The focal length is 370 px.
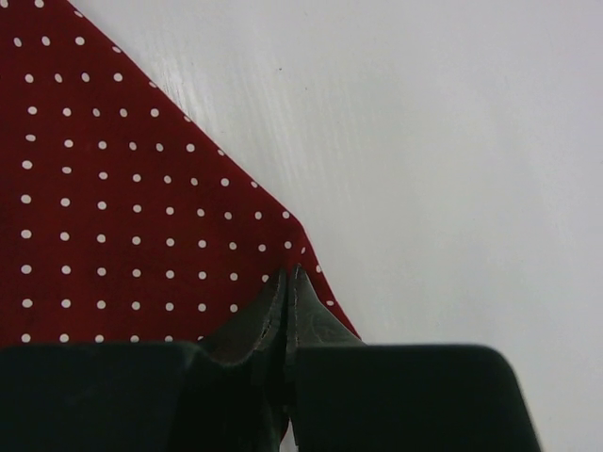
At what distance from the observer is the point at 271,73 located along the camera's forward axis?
0.157 metres

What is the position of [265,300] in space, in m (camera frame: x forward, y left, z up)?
(0.107, 0.011, -0.021)

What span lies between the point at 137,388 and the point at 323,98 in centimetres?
14.9

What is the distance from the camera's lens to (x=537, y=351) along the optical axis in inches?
6.77

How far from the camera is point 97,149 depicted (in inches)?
5.48

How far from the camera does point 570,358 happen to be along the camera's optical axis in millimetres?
175

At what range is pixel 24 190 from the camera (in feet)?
0.434

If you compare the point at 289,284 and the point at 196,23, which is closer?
the point at 289,284

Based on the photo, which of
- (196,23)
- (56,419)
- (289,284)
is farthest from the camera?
(196,23)

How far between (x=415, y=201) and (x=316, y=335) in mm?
102

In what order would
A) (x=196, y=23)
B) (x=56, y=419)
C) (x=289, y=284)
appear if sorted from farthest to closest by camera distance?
(x=196, y=23), (x=289, y=284), (x=56, y=419)

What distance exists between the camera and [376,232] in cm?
16.0

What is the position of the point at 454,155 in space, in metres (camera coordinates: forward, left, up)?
(0.172, -0.070, 0.034)

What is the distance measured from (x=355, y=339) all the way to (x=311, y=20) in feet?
0.469

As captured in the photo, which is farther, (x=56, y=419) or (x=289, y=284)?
(x=289, y=284)

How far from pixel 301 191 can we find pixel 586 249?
147 millimetres

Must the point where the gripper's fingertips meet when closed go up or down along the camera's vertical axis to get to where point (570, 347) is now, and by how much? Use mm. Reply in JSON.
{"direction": "down", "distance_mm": 38}

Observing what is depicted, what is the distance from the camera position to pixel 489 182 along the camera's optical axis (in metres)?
0.175

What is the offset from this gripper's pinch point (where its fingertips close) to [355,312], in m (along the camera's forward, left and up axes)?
(0.005, -0.027, -0.015)

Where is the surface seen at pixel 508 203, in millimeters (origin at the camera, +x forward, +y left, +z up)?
(176, -98, 12)

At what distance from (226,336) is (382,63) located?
0.142 metres

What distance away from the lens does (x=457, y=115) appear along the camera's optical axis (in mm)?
175

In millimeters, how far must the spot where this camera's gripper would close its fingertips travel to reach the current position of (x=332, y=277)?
18

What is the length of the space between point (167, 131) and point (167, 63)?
1.13 inches

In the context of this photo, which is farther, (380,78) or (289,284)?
(380,78)

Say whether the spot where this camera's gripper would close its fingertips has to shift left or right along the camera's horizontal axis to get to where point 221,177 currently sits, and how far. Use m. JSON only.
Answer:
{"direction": "left", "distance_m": 0.027}

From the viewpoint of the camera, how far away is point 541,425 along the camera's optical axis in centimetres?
16.8
